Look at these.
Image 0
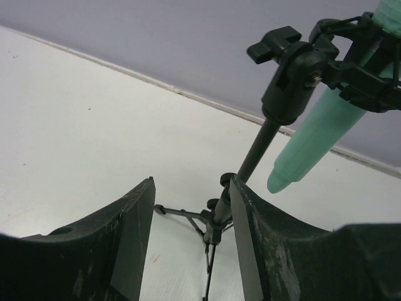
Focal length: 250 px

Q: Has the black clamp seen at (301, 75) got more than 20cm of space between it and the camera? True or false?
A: False.
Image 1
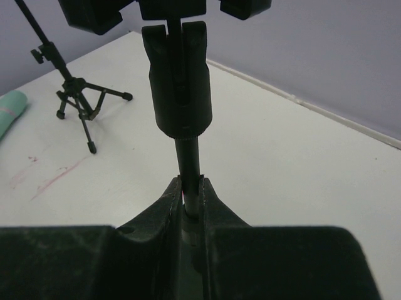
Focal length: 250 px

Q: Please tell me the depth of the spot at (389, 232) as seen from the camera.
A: ~29.1cm.
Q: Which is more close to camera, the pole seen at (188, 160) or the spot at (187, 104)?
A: The spot at (187, 104).
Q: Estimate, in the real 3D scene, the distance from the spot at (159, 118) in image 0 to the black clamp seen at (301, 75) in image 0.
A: ~39.2cm.
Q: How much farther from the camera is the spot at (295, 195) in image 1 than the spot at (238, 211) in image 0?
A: 21.9cm.
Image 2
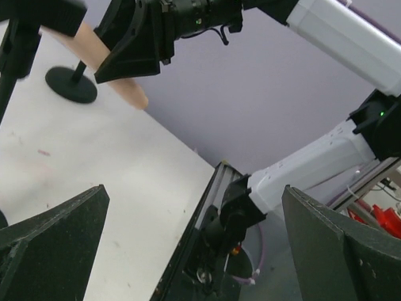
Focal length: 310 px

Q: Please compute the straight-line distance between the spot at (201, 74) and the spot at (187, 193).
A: ~30.7cm.
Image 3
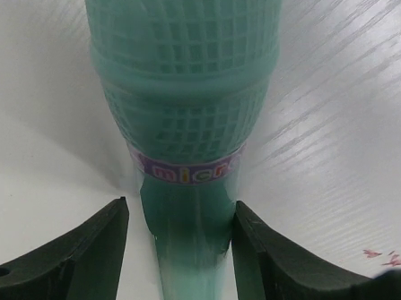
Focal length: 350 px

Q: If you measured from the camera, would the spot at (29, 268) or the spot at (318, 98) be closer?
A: The spot at (29, 268).
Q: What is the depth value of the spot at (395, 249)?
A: ~17.5cm.
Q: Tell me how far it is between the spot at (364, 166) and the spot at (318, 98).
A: ~3.9cm.
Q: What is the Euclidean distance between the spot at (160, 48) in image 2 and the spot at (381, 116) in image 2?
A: ~29.9cm.
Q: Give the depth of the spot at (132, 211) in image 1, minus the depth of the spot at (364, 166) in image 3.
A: 21.7cm.
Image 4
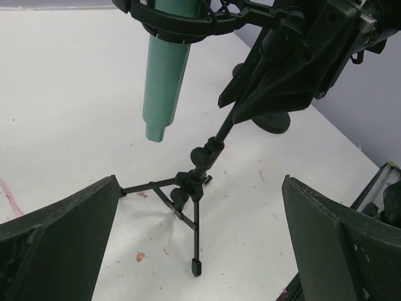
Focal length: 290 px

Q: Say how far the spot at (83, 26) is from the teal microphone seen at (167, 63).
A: ~50.8cm.
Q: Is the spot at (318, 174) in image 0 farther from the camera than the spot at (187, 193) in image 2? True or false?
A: False.
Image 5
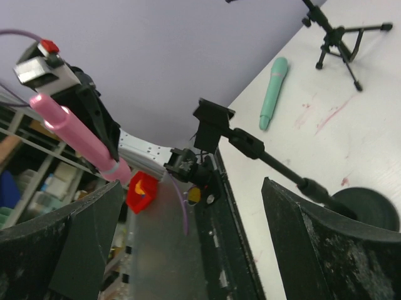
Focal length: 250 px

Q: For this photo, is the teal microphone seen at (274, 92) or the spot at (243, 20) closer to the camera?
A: The teal microphone seen at (274, 92).
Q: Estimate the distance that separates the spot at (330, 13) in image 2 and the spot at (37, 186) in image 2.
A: ~46.4cm.
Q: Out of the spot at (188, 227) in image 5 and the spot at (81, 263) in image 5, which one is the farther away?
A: The spot at (188, 227) in image 5.
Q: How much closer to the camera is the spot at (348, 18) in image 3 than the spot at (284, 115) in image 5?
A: 53.9cm.
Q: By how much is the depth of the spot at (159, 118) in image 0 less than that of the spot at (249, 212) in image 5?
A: 8.7cm.
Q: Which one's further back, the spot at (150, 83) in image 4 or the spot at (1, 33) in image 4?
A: The spot at (1, 33) in image 4.
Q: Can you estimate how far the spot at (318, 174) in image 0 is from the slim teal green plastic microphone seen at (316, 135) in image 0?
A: ~29.7cm.
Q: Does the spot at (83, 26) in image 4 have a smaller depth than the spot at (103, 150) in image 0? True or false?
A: False.
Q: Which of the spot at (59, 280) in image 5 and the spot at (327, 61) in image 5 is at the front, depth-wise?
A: The spot at (59, 280) in image 5.
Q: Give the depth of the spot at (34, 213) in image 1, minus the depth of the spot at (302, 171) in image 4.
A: -21.9cm.
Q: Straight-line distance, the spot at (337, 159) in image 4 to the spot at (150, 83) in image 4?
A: ~56.0cm.
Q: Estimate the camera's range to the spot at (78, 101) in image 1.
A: ~44.2cm.
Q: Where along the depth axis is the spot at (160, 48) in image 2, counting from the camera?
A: ~38.2cm.
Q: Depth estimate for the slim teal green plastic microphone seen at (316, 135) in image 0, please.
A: ~19.7cm.
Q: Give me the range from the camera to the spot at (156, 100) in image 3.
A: ~7.1cm.
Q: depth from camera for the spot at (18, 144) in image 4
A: ~41.1cm.
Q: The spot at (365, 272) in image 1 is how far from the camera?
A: ~3.0cm.
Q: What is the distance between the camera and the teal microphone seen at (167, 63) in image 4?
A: ~22.9cm.
